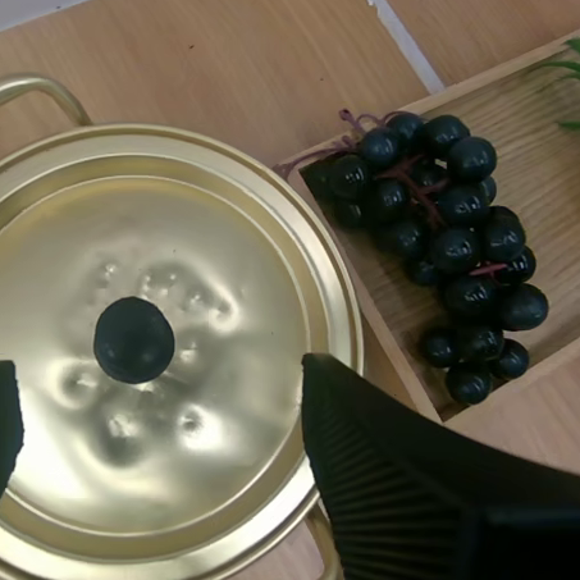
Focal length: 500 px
**If a cloth were dragged sideways across the view toward the left, which would be the final one it met, the black knob or the golden lid?**
the black knob

**If the black knob slid steadily rightward across the picture while the golden lid stayed put, would their side-to-side gap shrink at first?**
yes

**Zoomed in at the bottom of this image and scrolling up, which of the golden lid or the black knob comes into view first?**
the black knob

